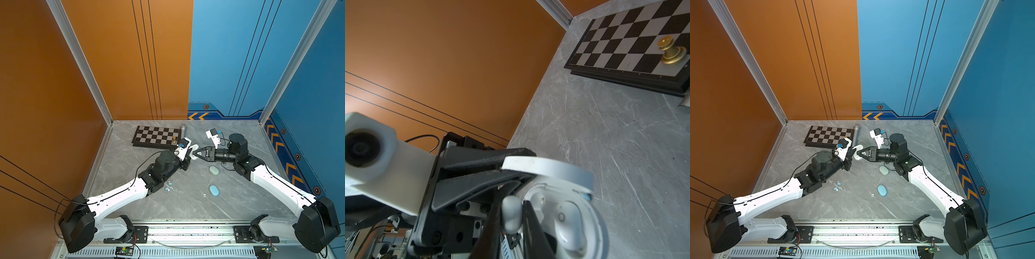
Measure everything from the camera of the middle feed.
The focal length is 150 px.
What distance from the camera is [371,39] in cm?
48.4

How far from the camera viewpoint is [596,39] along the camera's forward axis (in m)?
0.418

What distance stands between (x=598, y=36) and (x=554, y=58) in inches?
9.68

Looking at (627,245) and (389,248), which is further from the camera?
(389,248)

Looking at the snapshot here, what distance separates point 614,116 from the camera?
339mm

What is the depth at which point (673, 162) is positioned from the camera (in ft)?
0.783

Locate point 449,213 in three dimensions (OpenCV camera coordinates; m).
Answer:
(-0.056, 0.064, 0.118)

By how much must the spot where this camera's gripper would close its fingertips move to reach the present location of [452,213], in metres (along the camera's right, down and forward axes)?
(-0.049, 0.016, 0.023)

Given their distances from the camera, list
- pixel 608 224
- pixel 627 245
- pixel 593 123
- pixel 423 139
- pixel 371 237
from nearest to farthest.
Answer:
pixel 627 245, pixel 608 224, pixel 593 123, pixel 371 237, pixel 423 139

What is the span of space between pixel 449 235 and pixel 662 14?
48.3 centimetres

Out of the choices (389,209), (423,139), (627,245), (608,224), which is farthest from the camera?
(423,139)

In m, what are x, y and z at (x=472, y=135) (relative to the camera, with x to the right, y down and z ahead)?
(-0.225, 0.026, 0.710)

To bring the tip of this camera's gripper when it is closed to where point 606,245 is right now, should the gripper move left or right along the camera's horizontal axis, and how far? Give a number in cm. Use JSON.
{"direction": "right", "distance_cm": 4.9}

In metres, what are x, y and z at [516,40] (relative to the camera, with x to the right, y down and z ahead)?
(-0.003, -0.380, 0.647)

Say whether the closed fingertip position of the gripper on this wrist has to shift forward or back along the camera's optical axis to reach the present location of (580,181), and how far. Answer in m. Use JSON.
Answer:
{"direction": "back", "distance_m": 0.026}

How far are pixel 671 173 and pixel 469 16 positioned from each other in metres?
0.724

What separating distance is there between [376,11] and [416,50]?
14.9cm

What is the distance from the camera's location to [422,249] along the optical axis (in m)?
0.109

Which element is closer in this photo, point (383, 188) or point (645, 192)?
point (383, 188)

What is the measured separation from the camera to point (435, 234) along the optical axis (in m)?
0.110

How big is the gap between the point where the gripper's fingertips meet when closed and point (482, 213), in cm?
5.3

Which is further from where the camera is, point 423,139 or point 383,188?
point 423,139

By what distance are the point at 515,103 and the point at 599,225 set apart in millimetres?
680

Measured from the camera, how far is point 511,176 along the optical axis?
9.5 cm

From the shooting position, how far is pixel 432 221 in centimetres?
10.9

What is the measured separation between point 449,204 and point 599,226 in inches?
3.83

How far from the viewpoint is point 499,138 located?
76.3 centimetres
